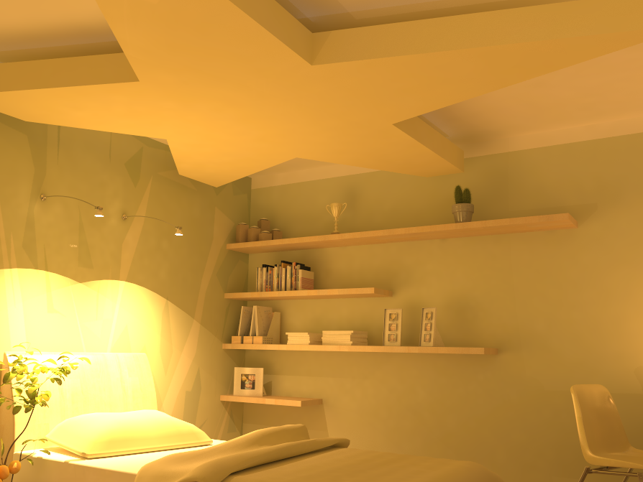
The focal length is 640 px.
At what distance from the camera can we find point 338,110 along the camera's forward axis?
129 inches

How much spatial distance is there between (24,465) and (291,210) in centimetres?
280

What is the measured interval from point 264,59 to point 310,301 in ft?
8.55

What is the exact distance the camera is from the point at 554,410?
396 cm

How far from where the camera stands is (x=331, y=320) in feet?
16.0

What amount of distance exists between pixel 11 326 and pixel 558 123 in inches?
138

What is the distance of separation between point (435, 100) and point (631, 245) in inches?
66.1

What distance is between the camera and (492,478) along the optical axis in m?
2.99

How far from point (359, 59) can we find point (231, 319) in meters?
2.92

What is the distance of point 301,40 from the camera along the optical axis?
8.88ft

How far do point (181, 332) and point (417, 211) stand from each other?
1932mm

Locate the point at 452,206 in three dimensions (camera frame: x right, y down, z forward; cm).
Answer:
(87, -23, 430)

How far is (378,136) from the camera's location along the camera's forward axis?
12.0 feet

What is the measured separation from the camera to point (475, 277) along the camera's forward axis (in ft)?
14.3

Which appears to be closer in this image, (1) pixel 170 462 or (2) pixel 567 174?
(1) pixel 170 462

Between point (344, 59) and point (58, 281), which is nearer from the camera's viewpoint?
point (344, 59)

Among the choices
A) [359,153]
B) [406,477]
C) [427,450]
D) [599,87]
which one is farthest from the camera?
[427,450]

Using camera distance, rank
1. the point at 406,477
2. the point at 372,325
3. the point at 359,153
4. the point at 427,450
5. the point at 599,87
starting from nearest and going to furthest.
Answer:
the point at 406,477
the point at 599,87
the point at 359,153
the point at 427,450
the point at 372,325

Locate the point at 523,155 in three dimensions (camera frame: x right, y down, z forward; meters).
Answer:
(1.35, -0.57, 4.32)

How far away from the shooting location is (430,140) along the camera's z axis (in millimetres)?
3906

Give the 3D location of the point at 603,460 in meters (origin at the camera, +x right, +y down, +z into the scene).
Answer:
(1.37, 1.07, 3.11)

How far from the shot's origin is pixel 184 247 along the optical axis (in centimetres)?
472

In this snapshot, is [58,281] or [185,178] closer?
[58,281]
